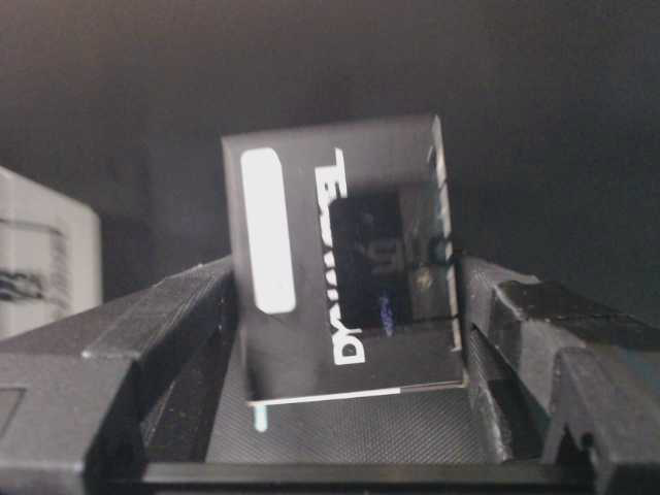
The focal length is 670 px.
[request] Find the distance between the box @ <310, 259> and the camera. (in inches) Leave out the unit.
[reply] 5.6
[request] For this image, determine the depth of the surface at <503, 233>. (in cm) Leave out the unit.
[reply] 20.2
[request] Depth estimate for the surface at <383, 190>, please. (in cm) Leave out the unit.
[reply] 14.4
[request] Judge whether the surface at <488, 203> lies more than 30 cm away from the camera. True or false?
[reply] false
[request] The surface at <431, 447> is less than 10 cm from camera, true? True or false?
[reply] false
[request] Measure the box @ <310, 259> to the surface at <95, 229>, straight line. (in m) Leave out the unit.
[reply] 0.085
